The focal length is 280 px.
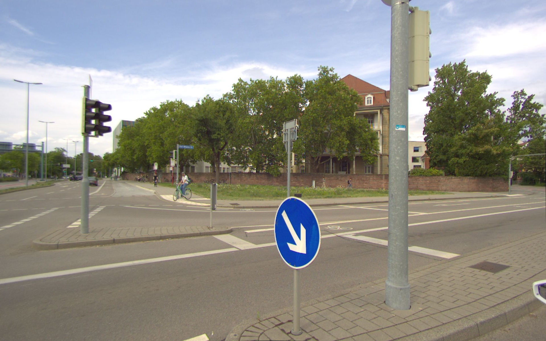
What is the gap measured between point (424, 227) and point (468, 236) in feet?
4.82

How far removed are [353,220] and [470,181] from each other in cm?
4350

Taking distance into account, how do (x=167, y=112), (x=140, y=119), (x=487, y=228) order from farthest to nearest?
(x=140, y=119)
(x=167, y=112)
(x=487, y=228)

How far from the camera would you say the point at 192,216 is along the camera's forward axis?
420 inches

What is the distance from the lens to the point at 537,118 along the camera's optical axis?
42190mm

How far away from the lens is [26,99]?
33.5 meters

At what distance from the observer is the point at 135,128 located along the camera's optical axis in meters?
67.5

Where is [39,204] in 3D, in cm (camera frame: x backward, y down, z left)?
(-1335, 146, 1121)

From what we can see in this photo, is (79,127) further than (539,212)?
No

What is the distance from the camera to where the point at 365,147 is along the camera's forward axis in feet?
145

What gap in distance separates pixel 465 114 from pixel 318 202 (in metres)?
46.4

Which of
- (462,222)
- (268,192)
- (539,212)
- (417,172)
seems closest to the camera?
(462,222)

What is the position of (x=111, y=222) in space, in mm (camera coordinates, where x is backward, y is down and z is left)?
(-8858, 1503, 5190)

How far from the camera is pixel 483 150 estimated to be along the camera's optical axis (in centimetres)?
4290

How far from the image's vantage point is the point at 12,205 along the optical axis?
513 inches

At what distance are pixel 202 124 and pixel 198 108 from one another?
221cm

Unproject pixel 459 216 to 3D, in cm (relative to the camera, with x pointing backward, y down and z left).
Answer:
(-1152, 173, -758)

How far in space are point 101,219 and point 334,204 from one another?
12.5 metres

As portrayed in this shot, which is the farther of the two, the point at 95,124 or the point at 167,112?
the point at 167,112

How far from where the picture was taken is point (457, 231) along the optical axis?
7892 millimetres

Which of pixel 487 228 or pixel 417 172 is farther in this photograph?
pixel 417 172

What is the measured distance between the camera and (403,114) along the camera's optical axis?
2935 mm

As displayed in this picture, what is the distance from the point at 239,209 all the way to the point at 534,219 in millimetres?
11974
